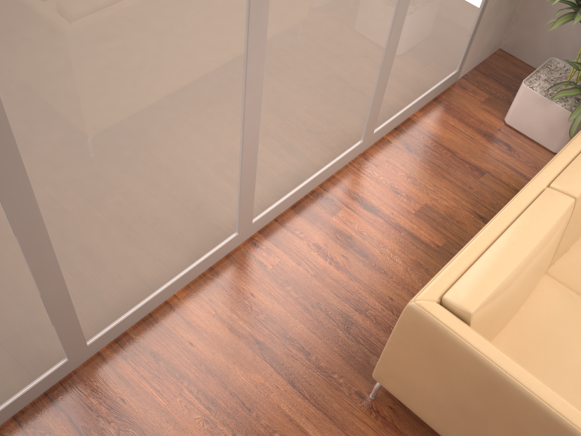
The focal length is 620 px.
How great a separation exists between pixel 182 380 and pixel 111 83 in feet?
4.60

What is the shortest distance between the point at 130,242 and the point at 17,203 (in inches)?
24.8

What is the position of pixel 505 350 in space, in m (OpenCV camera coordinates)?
(0.89, 0.55, 2.54)

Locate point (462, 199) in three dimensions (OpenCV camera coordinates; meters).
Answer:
(1.01, -0.10, 3.64)

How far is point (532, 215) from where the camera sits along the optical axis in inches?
97.3

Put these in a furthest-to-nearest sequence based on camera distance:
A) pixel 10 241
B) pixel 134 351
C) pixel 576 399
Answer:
pixel 134 351 → pixel 576 399 → pixel 10 241

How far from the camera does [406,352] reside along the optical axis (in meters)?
2.35

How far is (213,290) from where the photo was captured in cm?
307

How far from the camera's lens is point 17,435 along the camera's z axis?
251 centimetres

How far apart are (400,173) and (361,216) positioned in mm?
440

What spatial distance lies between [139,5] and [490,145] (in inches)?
108

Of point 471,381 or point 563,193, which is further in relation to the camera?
point 563,193

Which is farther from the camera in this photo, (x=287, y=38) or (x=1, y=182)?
(x=287, y=38)

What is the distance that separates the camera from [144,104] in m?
2.08

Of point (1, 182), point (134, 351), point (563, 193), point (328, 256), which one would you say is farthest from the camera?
point (328, 256)

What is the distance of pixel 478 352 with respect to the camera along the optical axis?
6.82ft

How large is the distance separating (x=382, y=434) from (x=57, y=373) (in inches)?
56.5

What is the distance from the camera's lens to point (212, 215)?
2.85m

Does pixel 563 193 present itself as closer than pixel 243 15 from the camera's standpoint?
No

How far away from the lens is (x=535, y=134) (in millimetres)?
4003

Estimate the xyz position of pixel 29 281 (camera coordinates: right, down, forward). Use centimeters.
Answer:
(-91, 22, 215)

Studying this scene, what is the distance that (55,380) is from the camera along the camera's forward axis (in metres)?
2.63

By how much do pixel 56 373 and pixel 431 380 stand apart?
61.8 inches
